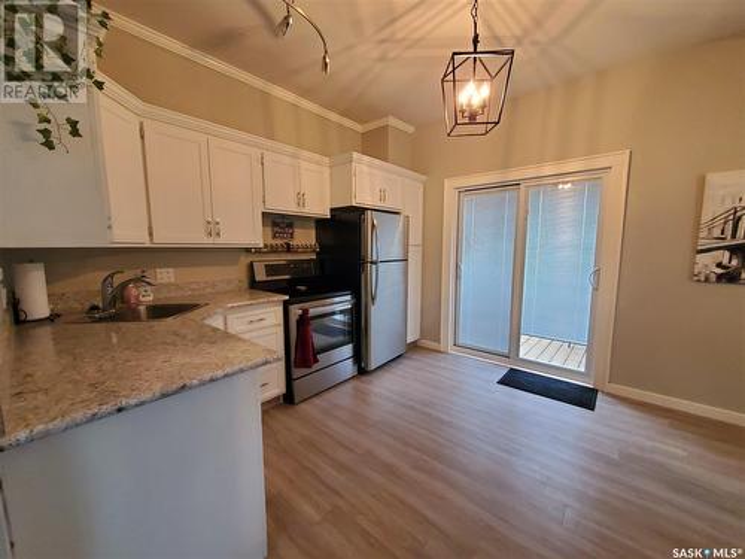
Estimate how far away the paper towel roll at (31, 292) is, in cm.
164.2
